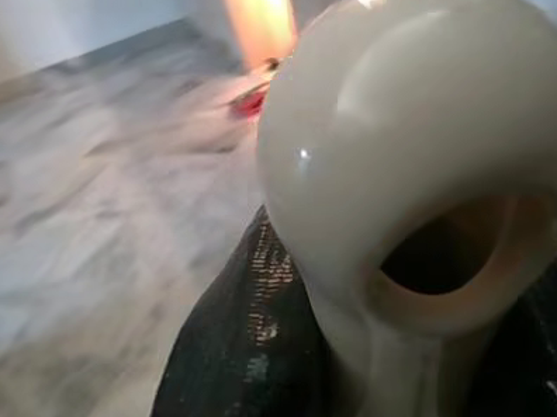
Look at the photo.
- What distance is there between the spot at pixel x=276, y=323 and the spot at pixel x=248, y=247? Report lengths in cm. No need to be exact. Tell me briefly.
- Estimated: 1 cm.
- Straight-line distance, the spot at pixel x=260, y=289 to the spot at pixel x=408, y=386? Report lengths in cm. No need to be exact. Tell me briefly.
- approx 2 cm
- Work out how far the spot at pixel x=408, y=386 is from the camera's viewpoint. Report lengths in cm. No need to be exact. Tell me briefly.
- Roughly 6 cm.
